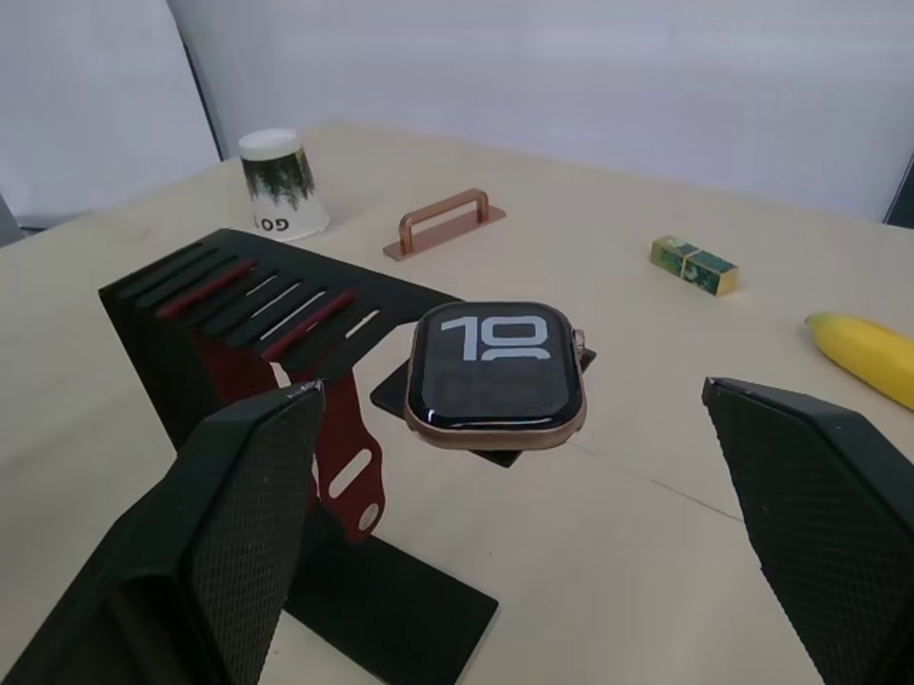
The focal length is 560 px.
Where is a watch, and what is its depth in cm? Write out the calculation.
Pixel: (493, 384)
Opposite edges: (409, 376), (581, 376)
Size in the image = 581 - 409 = 172 px
Physical size ≈ 3.1 cm
Depth = focal length * physical size / size in the image = 560 * 3.1 / 172 = 10.1 cm
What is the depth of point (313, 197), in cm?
55.5
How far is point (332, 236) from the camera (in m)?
0.558
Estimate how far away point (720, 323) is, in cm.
41.0
